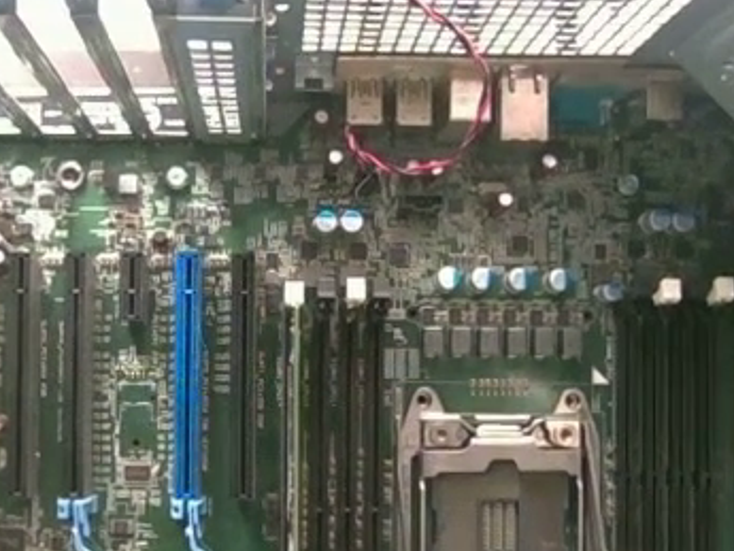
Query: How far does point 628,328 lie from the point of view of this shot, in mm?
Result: 328 mm from the camera.
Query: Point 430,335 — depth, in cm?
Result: It's 31.7 cm away.
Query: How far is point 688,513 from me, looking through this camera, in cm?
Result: Point 688,513 sits about 32.2 cm away.
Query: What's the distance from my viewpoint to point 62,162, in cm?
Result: Depth: 31.5 cm.
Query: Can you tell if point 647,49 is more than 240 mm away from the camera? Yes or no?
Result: yes
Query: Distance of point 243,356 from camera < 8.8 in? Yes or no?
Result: no
